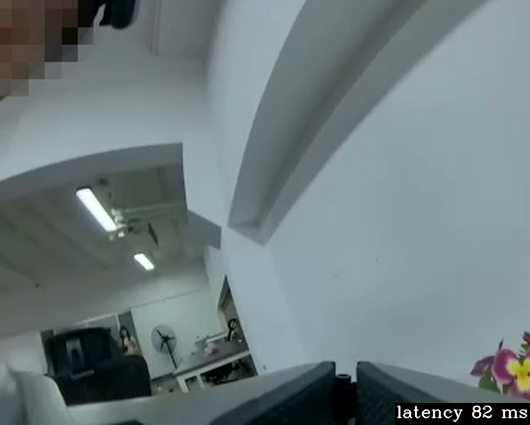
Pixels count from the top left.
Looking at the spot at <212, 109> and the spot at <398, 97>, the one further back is the spot at <212, 109>.
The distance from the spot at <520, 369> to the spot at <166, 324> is 577cm.
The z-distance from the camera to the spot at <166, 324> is 469cm.
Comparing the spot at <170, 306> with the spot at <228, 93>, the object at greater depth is the spot at <170, 306>.
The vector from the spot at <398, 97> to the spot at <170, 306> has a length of 567cm.
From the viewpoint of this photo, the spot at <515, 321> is 14cm away.
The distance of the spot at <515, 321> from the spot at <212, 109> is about 162cm.
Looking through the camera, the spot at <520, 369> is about 6cm away.
